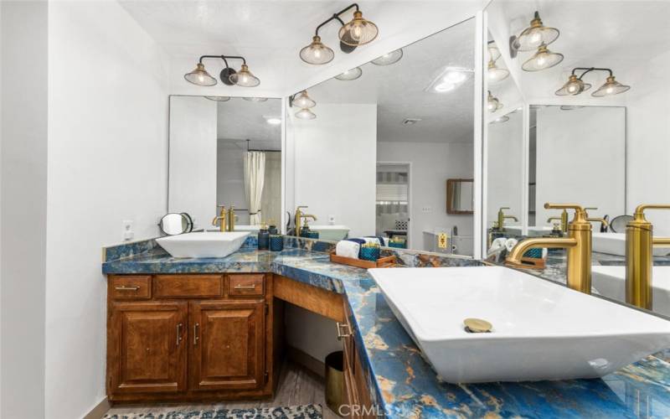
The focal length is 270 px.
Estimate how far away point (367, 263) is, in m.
1.525
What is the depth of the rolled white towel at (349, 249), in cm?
160.8
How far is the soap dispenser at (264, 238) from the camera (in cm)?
219.3
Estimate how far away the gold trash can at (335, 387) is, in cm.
164.7
